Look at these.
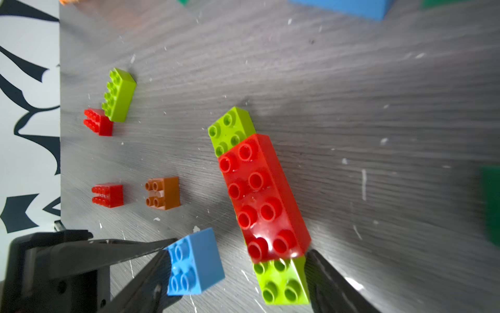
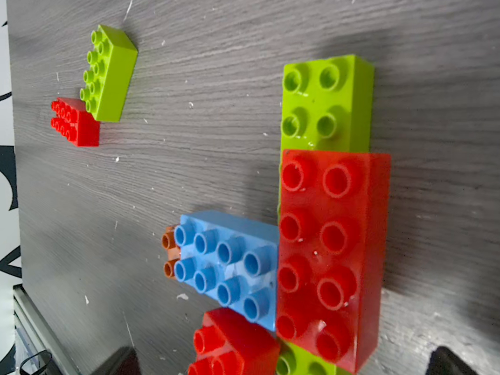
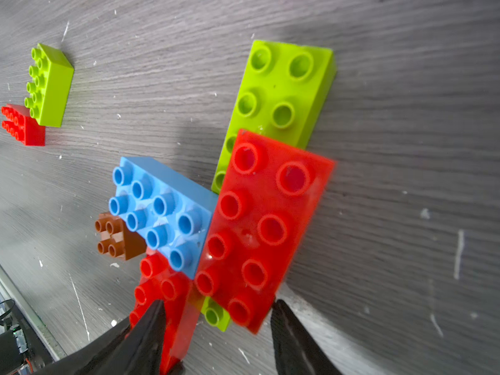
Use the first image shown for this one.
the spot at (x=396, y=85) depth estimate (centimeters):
9.5
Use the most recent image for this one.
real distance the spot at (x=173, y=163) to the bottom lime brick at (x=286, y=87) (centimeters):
8.9
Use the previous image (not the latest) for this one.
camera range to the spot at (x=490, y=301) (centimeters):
9.7
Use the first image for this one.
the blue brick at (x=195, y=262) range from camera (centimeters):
10.8
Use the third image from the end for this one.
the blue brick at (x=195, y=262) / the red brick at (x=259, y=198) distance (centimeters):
5.4
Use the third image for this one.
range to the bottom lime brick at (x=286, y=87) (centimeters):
8.1
